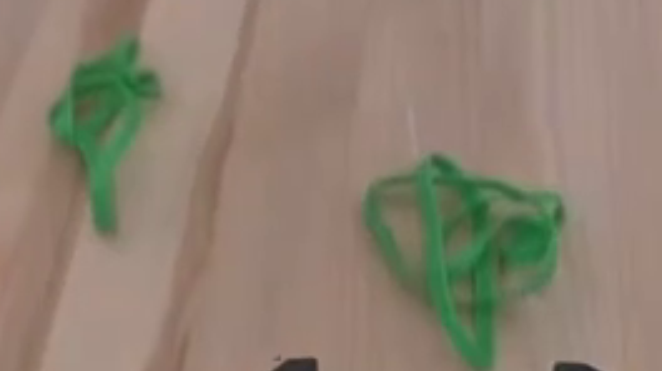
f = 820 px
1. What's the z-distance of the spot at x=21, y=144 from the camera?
0.318 metres
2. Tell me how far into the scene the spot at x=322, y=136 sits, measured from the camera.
0.309 metres
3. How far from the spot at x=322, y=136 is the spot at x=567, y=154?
0.091 metres
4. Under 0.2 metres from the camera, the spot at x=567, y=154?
Nope
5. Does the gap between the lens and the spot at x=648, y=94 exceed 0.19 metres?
Yep
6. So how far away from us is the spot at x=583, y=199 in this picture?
0.284 metres
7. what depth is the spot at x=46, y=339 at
0.268 metres
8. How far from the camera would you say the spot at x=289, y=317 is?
0.266 metres
